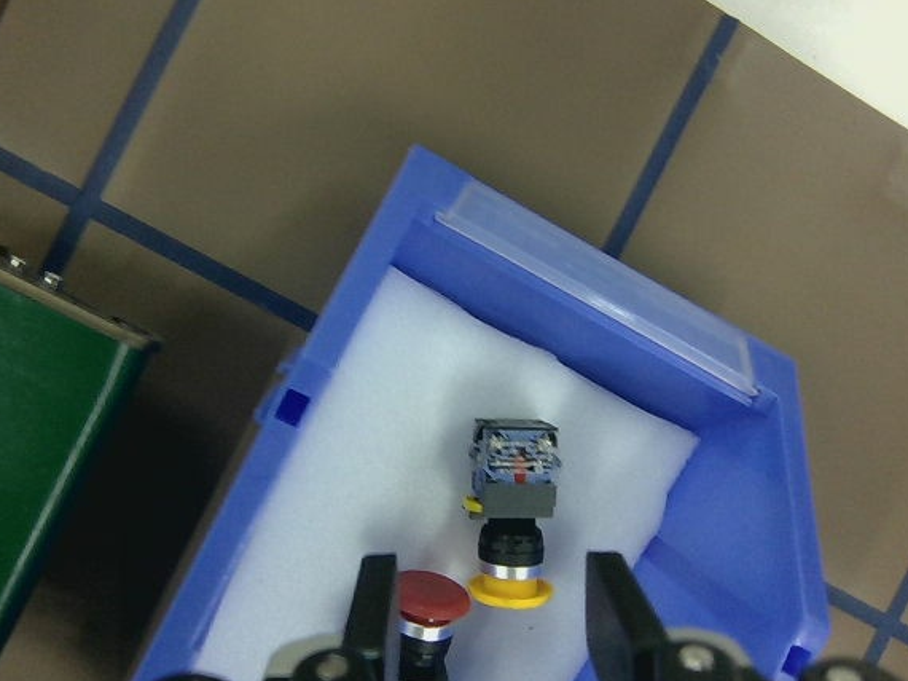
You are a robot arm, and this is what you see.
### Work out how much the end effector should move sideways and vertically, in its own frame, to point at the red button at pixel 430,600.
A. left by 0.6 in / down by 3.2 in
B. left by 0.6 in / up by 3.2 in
A

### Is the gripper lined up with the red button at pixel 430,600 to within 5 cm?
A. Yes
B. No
B

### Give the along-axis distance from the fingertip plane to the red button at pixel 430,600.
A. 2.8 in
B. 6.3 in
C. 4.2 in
B

